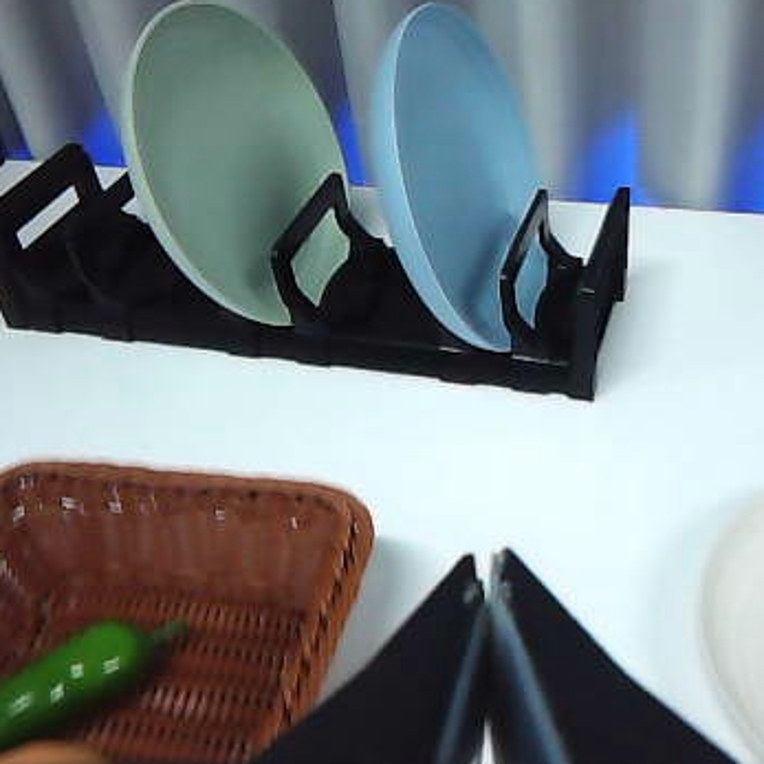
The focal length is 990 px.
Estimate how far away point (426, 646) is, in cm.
10.1
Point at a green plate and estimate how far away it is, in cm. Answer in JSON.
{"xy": [230, 133], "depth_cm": 63.5}
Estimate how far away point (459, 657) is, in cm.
9.9
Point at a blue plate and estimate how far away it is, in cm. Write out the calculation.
Pixel: (454, 155)
Edges: (415, 9), (500, 348)
Size in the image = sqrt((500 - 415)^2 + (348 - 9)^2) = 349 px
Actual size ≈ 19.4 cm
Depth = focal length * actual size / size in the image = 990 * 19.4 / 349 = 55.0 cm
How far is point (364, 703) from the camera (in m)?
0.089
